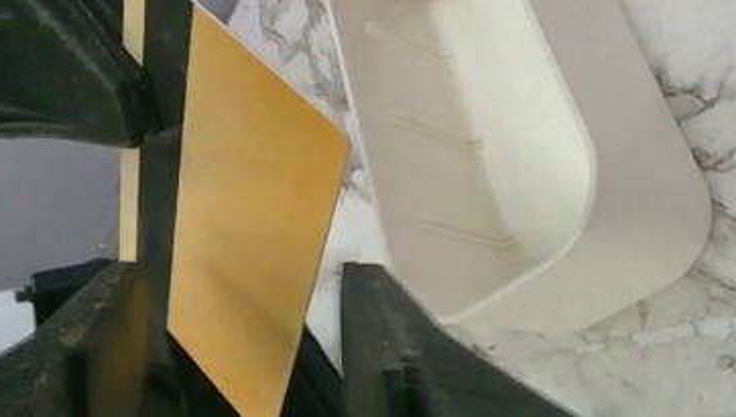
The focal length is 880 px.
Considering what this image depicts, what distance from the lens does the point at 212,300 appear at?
16.4cm

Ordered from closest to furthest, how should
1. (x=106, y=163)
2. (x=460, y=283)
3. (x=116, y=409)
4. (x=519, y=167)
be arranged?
1. (x=116, y=409)
2. (x=460, y=283)
3. (x=519, y=167)
4. (x=106, y=163)

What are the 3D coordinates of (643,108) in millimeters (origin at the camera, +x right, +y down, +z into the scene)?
(104, -38, 346)

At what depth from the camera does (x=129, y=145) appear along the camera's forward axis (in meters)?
0.155

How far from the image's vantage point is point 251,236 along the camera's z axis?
149 millimetres

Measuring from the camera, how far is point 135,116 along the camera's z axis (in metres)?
0.151

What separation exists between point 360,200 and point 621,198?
0.714 feet

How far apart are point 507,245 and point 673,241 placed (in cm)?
9.3

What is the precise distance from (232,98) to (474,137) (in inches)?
12.11

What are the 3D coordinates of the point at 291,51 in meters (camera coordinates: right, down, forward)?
(-0.053, -0.106, 0.593)

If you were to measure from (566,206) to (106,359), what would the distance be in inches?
12.26

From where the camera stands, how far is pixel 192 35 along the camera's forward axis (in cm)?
14.0

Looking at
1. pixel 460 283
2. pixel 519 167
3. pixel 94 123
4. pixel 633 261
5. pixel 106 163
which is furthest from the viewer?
pixel 106 163

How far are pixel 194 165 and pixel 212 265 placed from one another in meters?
0.020

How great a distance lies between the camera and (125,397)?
117mm

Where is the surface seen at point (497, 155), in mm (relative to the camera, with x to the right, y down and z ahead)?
(60, -26, 427)

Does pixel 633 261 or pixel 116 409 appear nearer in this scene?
pixel 116 409

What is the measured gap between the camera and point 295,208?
0.138 m

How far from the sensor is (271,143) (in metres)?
0.137

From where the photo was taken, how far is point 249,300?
0.157 metres

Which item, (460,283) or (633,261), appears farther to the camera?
(460,283)

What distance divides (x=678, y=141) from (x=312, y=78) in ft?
0.906
